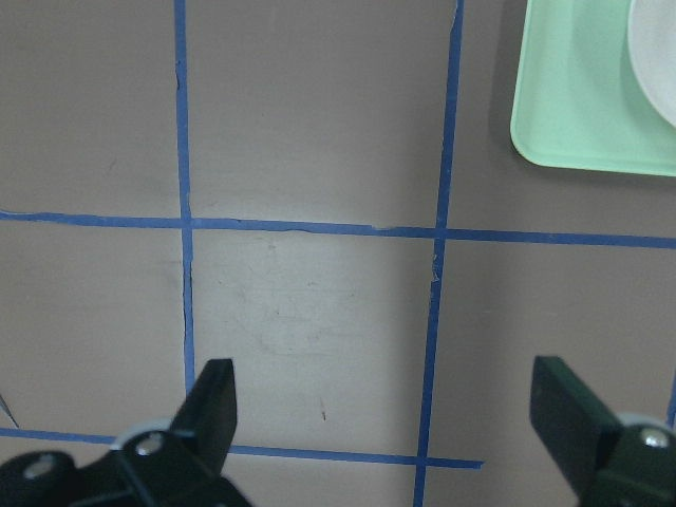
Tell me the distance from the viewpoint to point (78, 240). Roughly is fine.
Around 48 cm.
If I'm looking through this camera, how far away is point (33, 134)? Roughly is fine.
Around 46 cm.
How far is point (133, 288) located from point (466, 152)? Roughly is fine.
Around 34 cm.
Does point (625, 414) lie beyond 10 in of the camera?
Yes.
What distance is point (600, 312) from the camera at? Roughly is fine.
Around 47 cm.
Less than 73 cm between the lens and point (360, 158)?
Yes.
